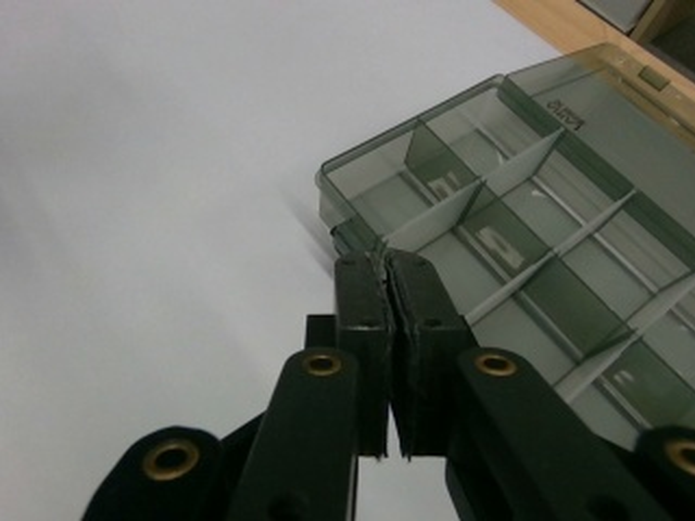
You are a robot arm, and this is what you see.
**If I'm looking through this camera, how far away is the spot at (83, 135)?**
around 271mm

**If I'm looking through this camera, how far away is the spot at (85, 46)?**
around 304mm

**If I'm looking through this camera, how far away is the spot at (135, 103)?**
around 286mm

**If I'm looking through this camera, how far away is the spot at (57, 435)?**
around 197mm

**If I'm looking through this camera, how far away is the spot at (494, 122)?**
around 300mm

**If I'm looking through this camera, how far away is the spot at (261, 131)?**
around 285mm

